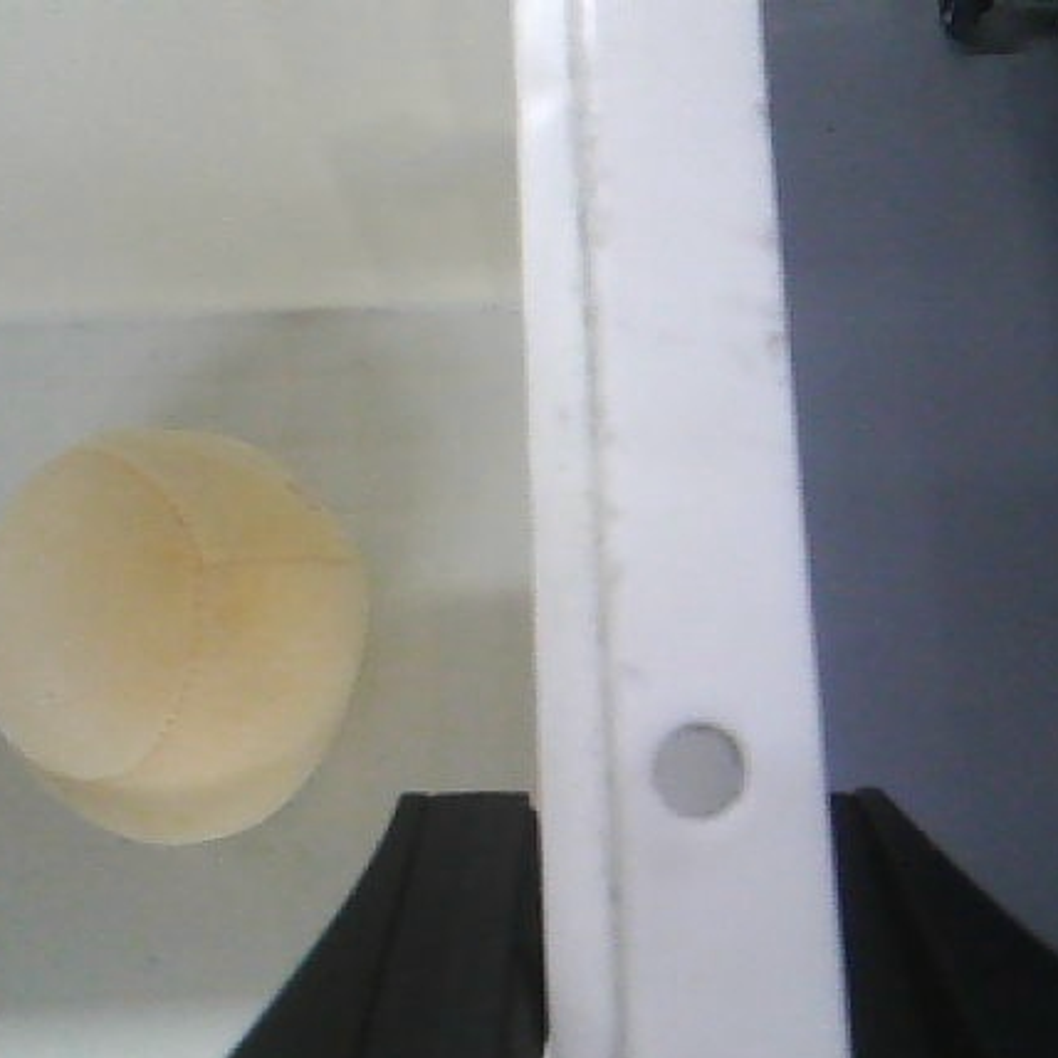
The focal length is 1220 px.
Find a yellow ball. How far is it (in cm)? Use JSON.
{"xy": [169, 624], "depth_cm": 24.9}
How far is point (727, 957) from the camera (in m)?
0.08
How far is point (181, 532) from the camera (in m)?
0.25
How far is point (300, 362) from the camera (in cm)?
31.7
